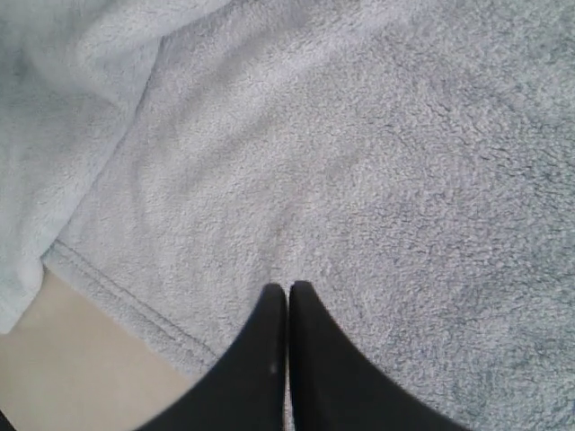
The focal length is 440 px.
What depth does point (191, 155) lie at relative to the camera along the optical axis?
0.744ft

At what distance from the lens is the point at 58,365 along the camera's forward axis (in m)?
0.32

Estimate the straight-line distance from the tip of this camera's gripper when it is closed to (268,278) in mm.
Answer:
88

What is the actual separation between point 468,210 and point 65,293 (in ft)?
0.87

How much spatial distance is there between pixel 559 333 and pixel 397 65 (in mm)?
112

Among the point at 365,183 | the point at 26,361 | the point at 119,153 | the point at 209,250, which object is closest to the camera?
the point at 365,183

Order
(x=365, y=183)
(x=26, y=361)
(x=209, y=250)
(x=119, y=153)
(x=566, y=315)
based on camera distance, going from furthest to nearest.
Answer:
(x=26, y=361)
(x=119, y=153)
(x=209, y=250)
(x=365, y=183)
(x=566, y=315)

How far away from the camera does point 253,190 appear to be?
0.21 m

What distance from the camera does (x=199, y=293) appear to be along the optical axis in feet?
0.73

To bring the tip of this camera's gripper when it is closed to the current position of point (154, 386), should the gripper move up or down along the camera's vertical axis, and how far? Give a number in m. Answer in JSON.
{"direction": "down", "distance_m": 0.077}

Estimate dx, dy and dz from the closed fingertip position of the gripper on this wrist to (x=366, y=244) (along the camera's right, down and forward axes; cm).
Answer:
(3.4, -1.2, 6.4)

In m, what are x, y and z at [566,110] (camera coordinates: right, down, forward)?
(0.092, -0.028, 0.147)

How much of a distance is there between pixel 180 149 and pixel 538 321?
6.94 inches

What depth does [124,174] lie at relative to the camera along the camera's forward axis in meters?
0.26

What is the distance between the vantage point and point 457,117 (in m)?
0.17

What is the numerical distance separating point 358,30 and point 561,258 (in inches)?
4.50

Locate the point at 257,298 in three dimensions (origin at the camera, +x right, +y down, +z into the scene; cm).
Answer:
(-1.3, 4.7, 20.6)

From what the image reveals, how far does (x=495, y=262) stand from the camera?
0.520ft

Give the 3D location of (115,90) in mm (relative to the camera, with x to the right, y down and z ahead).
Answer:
(-97, -61, 253)

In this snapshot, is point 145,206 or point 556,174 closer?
point 556,174

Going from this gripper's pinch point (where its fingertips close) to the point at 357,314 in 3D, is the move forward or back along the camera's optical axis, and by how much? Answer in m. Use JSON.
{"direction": "forward", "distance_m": 0.067}

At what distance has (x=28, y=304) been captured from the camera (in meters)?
0.33

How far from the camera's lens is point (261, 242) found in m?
0.21

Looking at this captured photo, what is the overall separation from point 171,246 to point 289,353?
0.498 feet

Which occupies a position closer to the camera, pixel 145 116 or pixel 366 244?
pixel 366 244

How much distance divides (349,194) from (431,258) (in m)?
0.04
